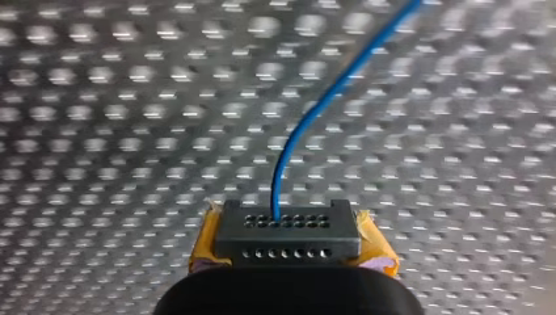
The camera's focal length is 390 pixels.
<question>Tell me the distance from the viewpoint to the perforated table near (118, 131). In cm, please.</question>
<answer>20.9</answer>
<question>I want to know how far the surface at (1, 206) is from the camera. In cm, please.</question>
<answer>25.1</answer>
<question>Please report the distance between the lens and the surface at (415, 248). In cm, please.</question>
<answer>25.0</answer>
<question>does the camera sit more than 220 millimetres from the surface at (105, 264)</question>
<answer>Yes.</answer>
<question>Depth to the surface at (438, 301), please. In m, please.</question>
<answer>0.282</answer>
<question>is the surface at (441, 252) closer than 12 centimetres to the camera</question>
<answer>No.</answer>
